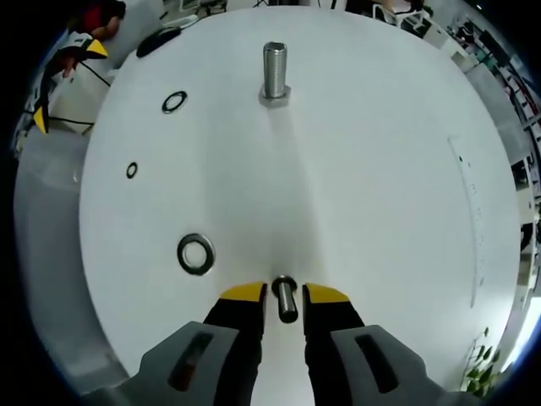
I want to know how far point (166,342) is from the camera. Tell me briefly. 44 mm.
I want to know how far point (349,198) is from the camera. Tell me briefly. 146 mm.
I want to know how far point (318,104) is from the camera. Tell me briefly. 161 mm.
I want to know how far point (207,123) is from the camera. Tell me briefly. 156 mm.
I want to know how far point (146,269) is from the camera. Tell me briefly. 132 mm.
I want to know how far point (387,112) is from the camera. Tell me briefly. 164 mm.
